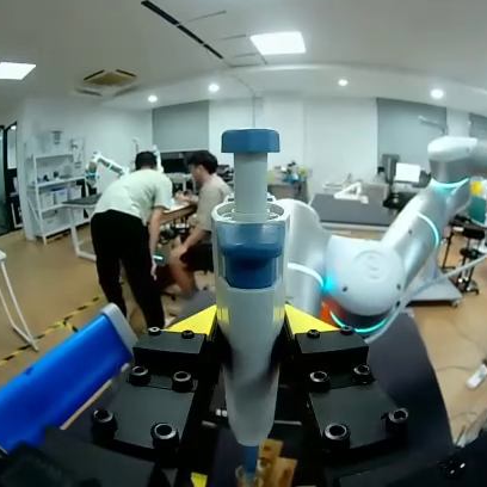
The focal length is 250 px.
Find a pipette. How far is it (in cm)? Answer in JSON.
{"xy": [251, 308], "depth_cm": 10.2}
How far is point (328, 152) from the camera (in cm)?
496.0
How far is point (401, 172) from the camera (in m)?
4.363
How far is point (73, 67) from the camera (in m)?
2.448
